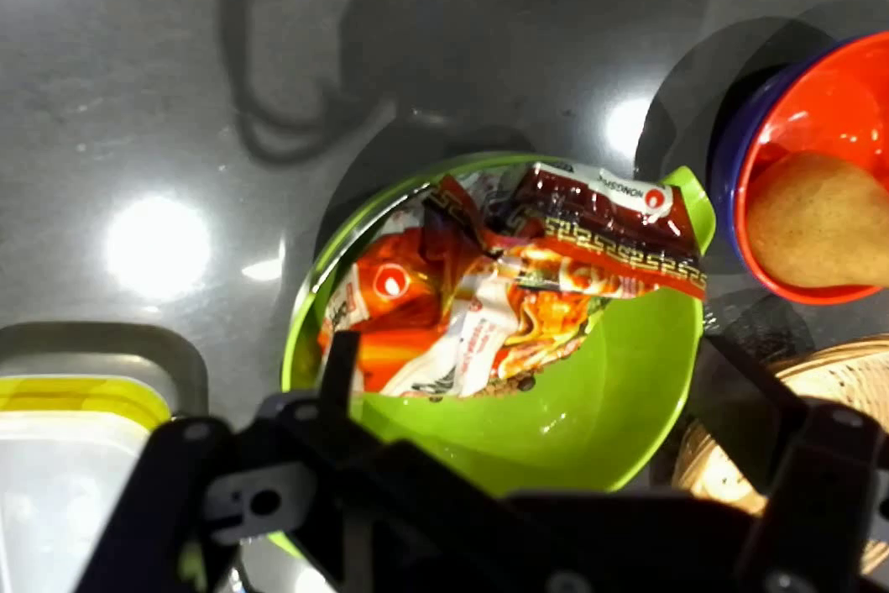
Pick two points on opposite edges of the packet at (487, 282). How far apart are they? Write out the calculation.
Actual size ~ 13.9 cm
Opposite edges: (326, 310), (696, 247)
Size in the image = sqrt((696 - 326)**2 + (310 - 247)**2) = 375 px
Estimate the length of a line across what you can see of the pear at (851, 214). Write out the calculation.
Actual size ~ 5.8 cm
Opposite edges: (848, 284), (854, 165)
Size in the image = sqrt((854 - 848)**2 + (284 - 165)**2) = 119 px
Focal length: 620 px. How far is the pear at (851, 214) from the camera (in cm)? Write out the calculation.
Depth = focal length * actual size / size in the image = 620 * 5.8 / 119 = 30.2 cm
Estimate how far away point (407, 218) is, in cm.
23.1
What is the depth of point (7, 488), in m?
0.328
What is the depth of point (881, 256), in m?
0.281
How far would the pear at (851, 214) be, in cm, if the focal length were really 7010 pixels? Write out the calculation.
Depth = focal length * actual size / size in the image = 7010 * 5.8 / 119 = 341.7 cm
